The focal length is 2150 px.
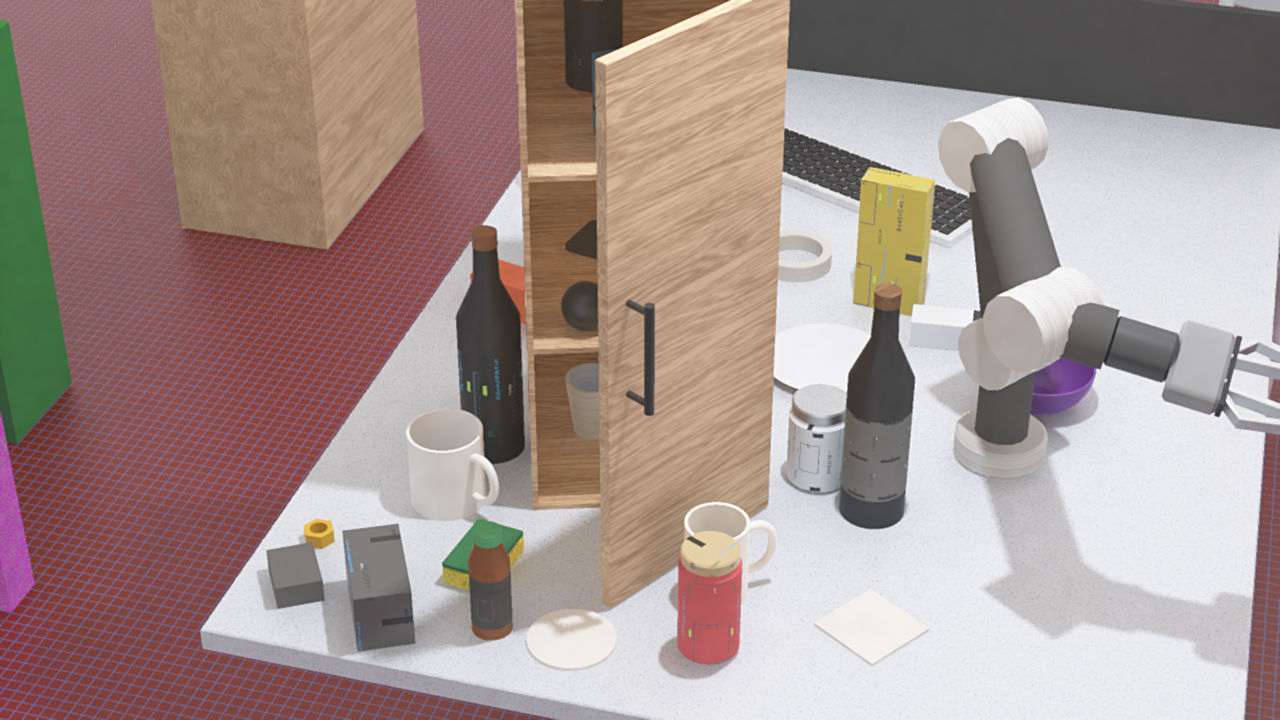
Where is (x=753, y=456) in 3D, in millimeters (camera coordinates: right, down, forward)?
(129, 110, 2452)

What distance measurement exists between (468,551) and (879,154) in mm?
1142

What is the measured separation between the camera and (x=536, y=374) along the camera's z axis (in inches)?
107.88

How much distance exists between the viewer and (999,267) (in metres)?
2.269

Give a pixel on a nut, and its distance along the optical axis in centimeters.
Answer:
(319,533), 245.0 centimeters

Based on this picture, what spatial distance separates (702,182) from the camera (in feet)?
7.149

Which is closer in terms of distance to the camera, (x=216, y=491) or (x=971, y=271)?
(x=971, y=271)

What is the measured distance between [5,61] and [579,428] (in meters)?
1.495

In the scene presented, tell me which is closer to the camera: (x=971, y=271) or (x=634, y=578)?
(x=634, y=578)

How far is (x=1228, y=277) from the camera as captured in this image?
2.953 meters

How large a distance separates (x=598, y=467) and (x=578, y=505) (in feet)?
0.248

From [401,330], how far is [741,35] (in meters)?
2.093

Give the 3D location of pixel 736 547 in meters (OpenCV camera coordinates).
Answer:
(0.100, 0.195, 2.238)

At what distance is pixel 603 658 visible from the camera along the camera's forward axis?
229.1cm

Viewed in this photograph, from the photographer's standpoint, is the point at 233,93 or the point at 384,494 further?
the point at 233,93

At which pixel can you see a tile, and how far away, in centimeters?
[871,627], 233.4 centimeters

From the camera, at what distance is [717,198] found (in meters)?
2.208

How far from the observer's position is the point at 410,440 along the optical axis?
246.2 cm

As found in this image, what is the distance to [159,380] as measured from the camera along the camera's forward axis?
156.97 inches
